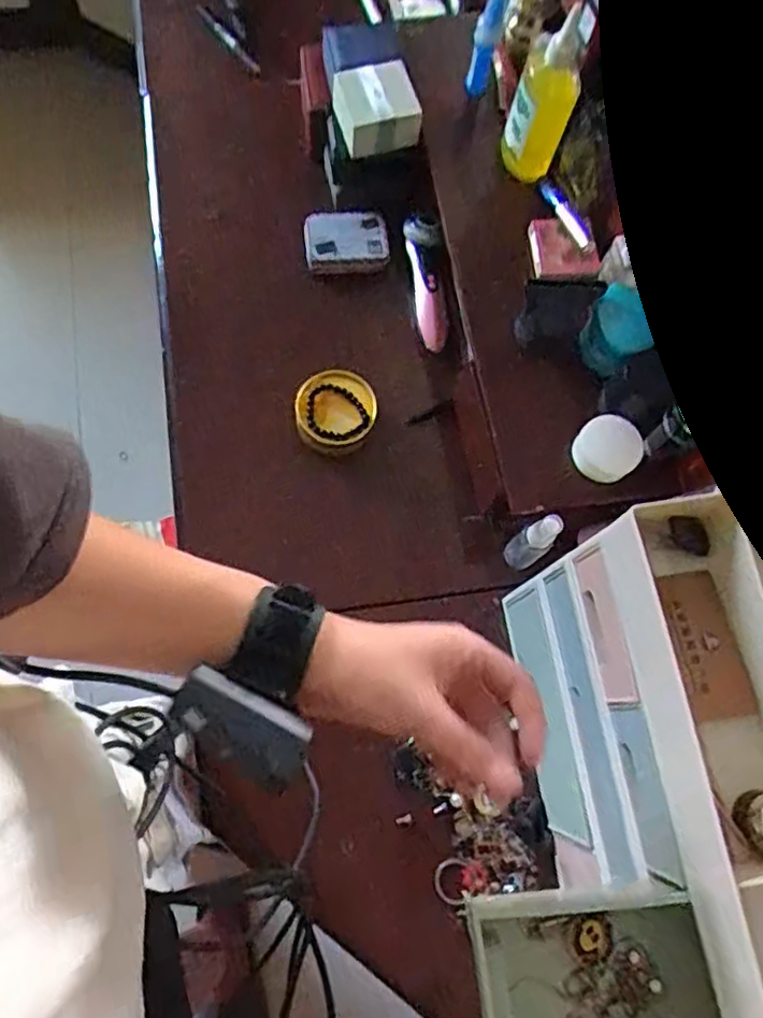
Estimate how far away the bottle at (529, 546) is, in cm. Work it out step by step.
Opposite edges: (508, 565), (561, 517)
Actual size ≈ 6.8 cm
Size in pixels = √((561 − 508)² + (565 − 517)²) = 72 px
Focal length ≈ 690 px
Distance from the camera = focal length × actual size / size in pixels = 690 × 6.8 / 72 = 65.2 cm
